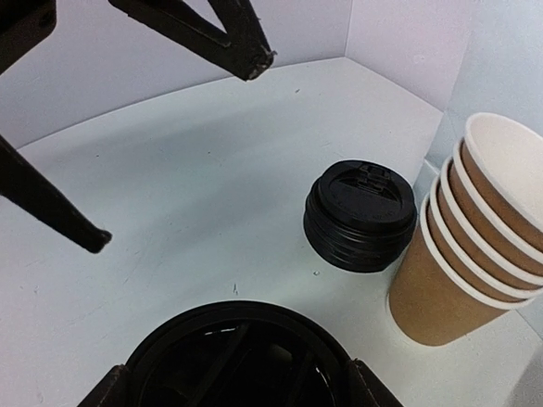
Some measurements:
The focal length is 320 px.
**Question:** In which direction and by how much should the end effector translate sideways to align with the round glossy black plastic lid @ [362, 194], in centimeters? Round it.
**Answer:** Approximately 10 centimeters to the right.

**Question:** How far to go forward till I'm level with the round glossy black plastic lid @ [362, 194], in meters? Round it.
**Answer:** Approx. 0.16 meters.

